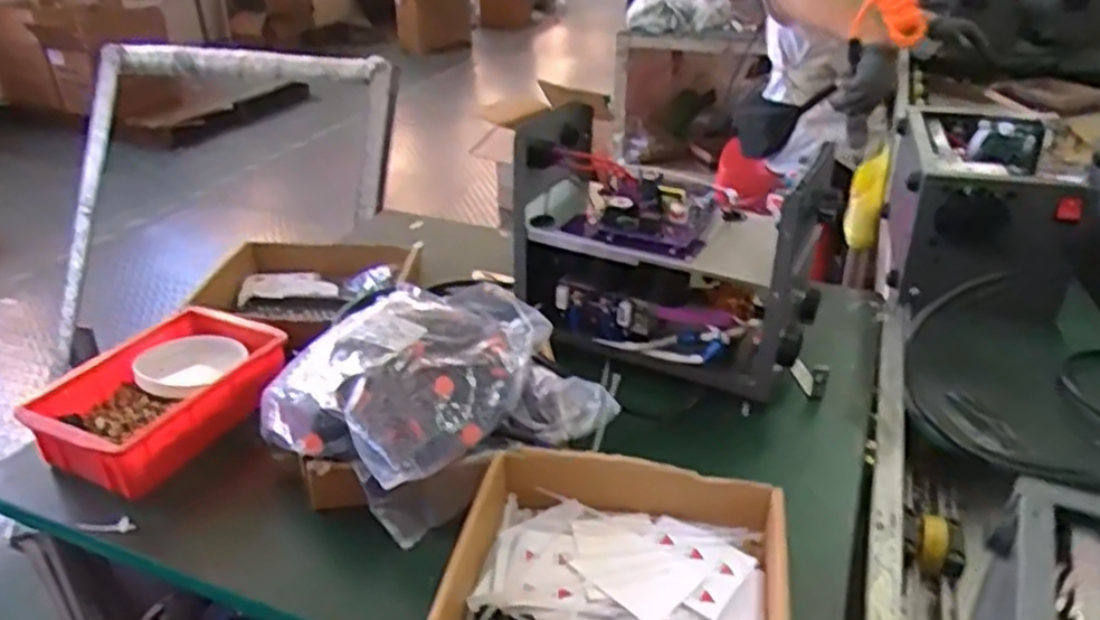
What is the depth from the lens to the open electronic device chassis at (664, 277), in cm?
80.0
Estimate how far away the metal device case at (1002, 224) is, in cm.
98.5
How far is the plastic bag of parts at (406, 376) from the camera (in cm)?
66.8
